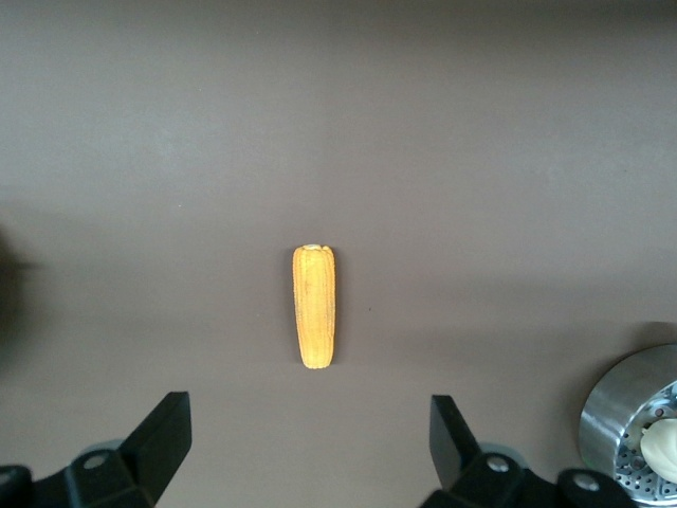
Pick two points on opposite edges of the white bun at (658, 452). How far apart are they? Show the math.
Real size ≈ 6.5 cm
Edges: (658, 420), (658, 474)
Apparent size = 474 − 420 = 54 px
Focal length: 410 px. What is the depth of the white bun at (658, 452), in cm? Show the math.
Distance from the camera = focal length × real size ÷ apparent size = 410 × 6.5 ÷ 54 = 49.4 cm
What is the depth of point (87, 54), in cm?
50.5
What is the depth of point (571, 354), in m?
0.54
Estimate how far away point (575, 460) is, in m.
0.56
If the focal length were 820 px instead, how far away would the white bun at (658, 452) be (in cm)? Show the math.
Distance from the camera = focal length × real size ÷ apparent size = 820 × 6.5 ÷ 54 = 98.7 cm
